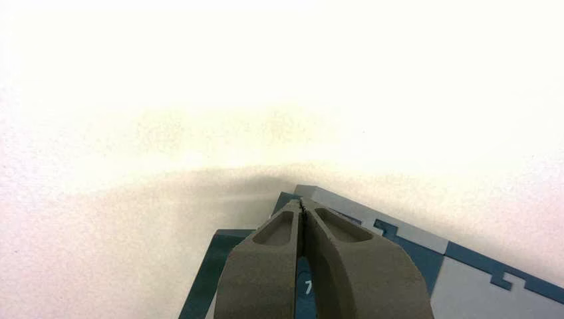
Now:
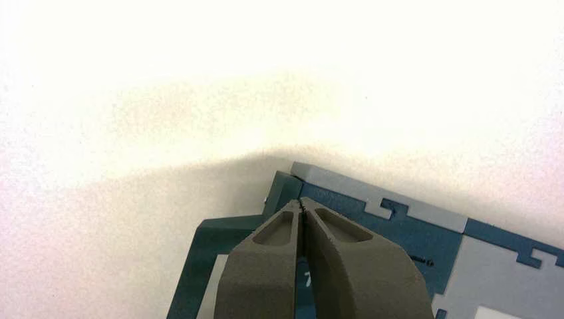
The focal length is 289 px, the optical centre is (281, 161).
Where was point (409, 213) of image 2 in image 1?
[398, 233]
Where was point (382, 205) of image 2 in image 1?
[375, 225]
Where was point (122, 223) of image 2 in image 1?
[134, 231]
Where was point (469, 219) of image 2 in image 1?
[450, 242]
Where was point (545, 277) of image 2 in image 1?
[515, 298]
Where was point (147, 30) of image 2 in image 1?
[176, 61]
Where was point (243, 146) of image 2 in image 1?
[251, 168]
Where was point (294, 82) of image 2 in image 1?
[301, 114]
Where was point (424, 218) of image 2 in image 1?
[411, 239]
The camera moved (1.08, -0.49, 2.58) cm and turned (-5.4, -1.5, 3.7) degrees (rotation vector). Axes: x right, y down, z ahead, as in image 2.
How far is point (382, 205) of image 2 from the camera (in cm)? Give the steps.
Match in image 1: (375, 225)
Lens distortion: small
Corrected for the turn = (375, 225) rotated by (5.4, 1.5, -3.7) degrees = (385, 191)
Disparity in y = 191 - 205 = -14 px
Pixels from centre = 191 - 161 = 30 px
Depth = (focal length × move down - pixels from centre × move ahead) / disparity = (289 × (-0.49) - 30 × 2.58) / (-14) = (-141.61 - 77.4) / (-14) = -219.01 / (-14) = 15.6 cm
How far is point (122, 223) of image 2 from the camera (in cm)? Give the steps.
Match in image 1: (134, 231)
Lens distortion: small
Corrected for the turn = (134, 231) rotated by (5.4, 1.5, -3.7) degrees = (150, 211)
Disparity in x = 150 - 122 = 28 px
Pixels from centre = 150 - 281 = -131 px
Depth = (focal length × move right - pixels from centre × move ahead) / disparity = (289 × 1.08 - (-131) × 2.58) / 28 = (312.12 - (-337.98)) / 28 = 650.1 / 28 = 23.2 cm
